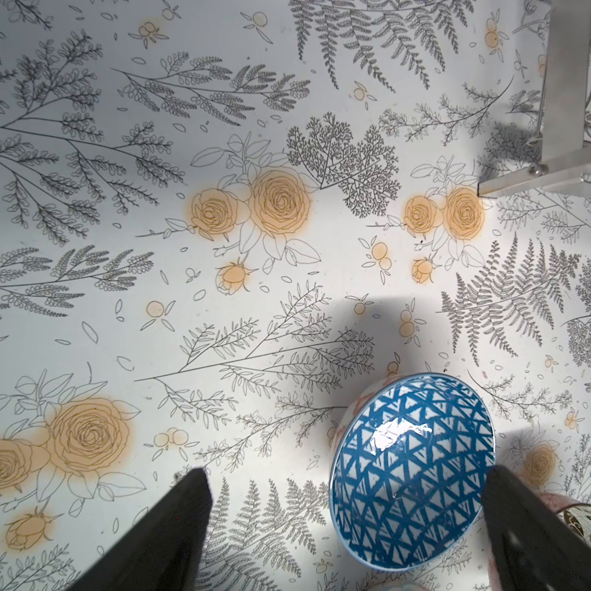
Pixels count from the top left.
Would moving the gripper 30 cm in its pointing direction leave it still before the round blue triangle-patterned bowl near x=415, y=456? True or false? false
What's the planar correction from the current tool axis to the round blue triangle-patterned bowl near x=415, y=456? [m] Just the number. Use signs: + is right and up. (0.055, -0.131)
